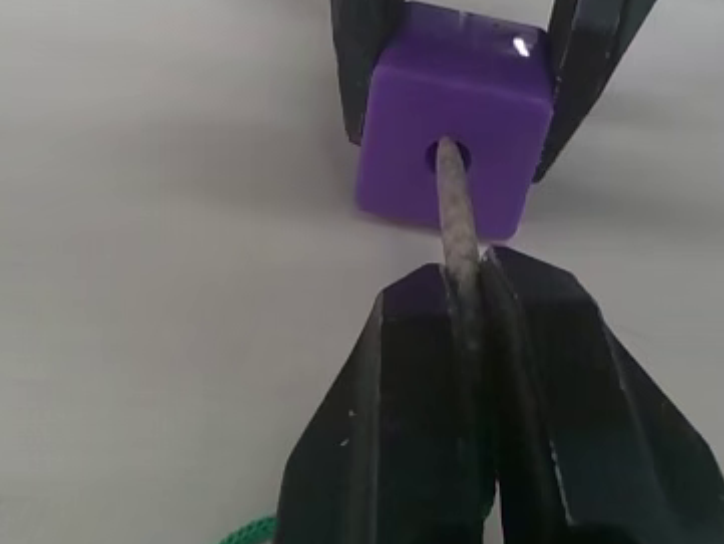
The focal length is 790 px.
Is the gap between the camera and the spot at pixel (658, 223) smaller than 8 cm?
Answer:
No
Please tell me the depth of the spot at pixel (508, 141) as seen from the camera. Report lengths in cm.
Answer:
12.9
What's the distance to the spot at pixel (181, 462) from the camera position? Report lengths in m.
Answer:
0.109
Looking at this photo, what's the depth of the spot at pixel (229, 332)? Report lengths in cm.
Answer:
12.4
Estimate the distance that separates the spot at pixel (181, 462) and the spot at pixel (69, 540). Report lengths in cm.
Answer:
1.6
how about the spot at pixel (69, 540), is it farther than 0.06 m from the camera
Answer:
Yes
